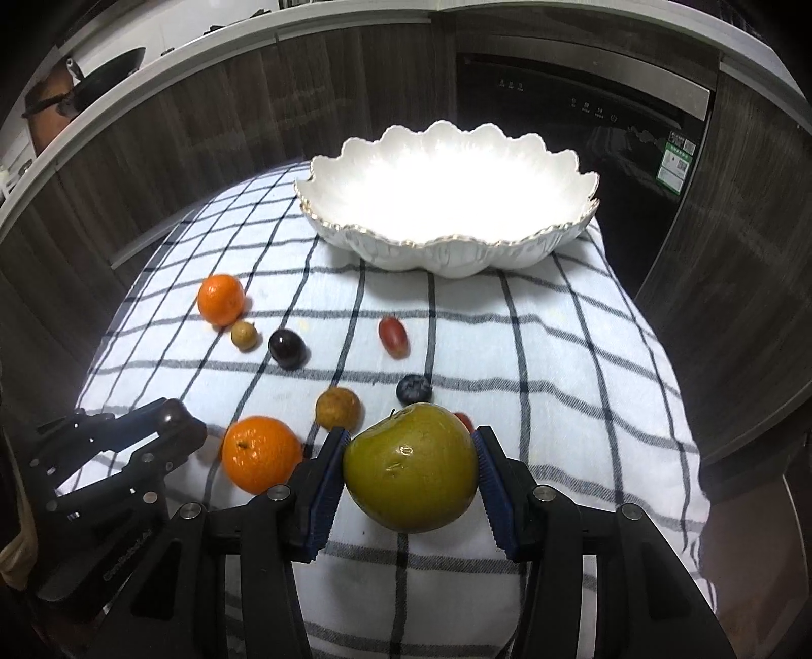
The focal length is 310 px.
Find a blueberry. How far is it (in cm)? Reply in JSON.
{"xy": [415, 388], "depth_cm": 18.0}
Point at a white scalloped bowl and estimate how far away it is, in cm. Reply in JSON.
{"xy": [452, 202], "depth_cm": 31.5}
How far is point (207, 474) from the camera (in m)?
0.163
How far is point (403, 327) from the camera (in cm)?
21.1
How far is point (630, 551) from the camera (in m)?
0.046
